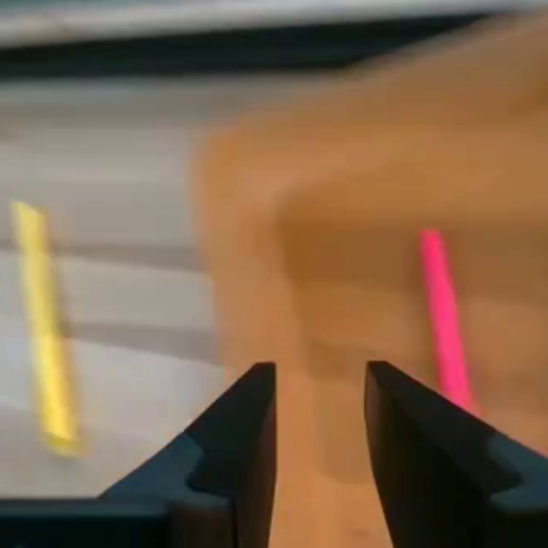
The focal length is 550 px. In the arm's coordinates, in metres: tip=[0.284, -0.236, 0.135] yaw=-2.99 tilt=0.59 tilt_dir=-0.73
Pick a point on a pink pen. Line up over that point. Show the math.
Pink pen: pixel (444, 316)
Spot straight below the gripper: (423, 358)
Error right in the picture: about 0.009 m
Error up in the picture: about 0.019 m
Picture right, in the arm's axes = (cos(yaw), sin(yaw)) = (cos(-2.99), sin(-2.99)) = (-0.989, -0.151)
Picture up, in the arm's axes = (-sin(yaw), cos(yaw)) = (0.151, -0.989)
Move = error right * picture right + error up * picture up = 0.009 * (-0.989, -0.151) + 0.019 * (0.151, -0.989) = (-0.006, -0.020) m
New position = tip + move = (0.284, -0.236) + (-0.006, -0.020) = (0.278, -0.256) m
Length of the move = sqrt((-0.006)^2 + (-0.020)^2) = 0.021 m
Lined up already (within 0.02 m)? 0.021 >= 0.02, so no
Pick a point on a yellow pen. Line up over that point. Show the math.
Yellow pen: pixel (41, 324)
Spot straight below the gripper: (423, 358)
Error right in the picture: about -0.205 m
Error up in the picture: about 0.015 m
Picture right, in the arm's axes = (cos(yaw), sin(yaw)) = (cos(-2.99), sin(-2.99)) = (-0.989, -0.151)
Picture up, in the arm's axes = (-sin(yaw), cos(yaw)) = (0.151, -0.989)
Move = error right * picture right + error up * picture up = -0.205 * (-0.989, -0.151) + 0.015 * (0.151, -0.989) = (0.205, 0.016) m
New position = tip + move = (0.284, -0.236) + (0.205, 0.016) = (0.489, -0.220) m
Length of the move = sqrt(0.205^2 + 0.016^2) = 0.206 m
Lined up already (within 0.02 m)? 0.206 >= 0.02, so no
